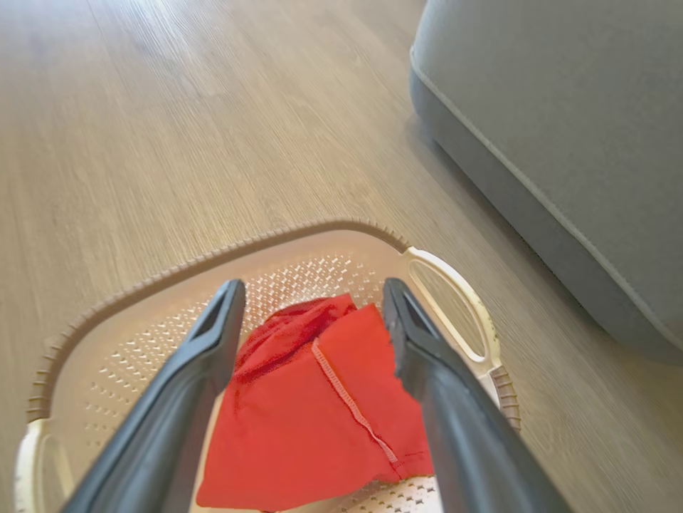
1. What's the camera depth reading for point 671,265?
Somewhere near 34.0 cm.
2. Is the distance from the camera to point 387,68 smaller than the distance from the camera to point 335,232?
No.
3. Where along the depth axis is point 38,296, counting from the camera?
I'd say 35.6 cm.
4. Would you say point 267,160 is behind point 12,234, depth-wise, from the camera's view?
Yes.
